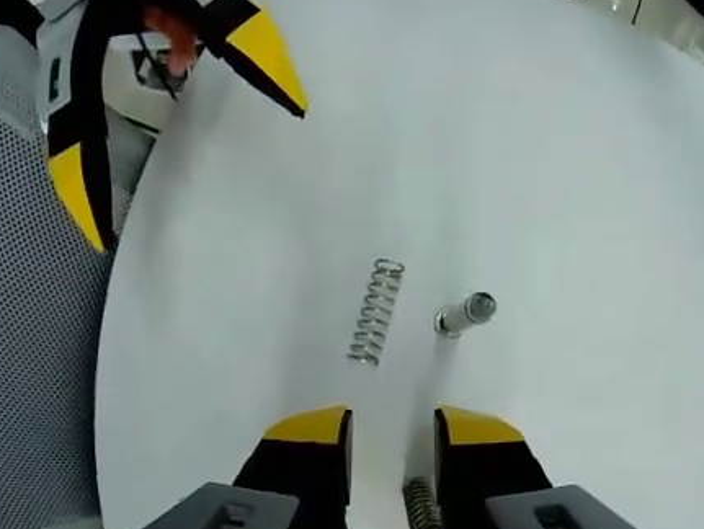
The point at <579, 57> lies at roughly 22.3 centimeters from the camera.
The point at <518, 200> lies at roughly 18.8 centimeters from the camera.
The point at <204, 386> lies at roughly 16.9 centimeters from the camera.
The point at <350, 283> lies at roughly 18.0 centimeters from the camera.
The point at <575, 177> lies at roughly 19.0 centimeters from the camera.
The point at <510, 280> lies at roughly 17.5 centimeters from the camera.
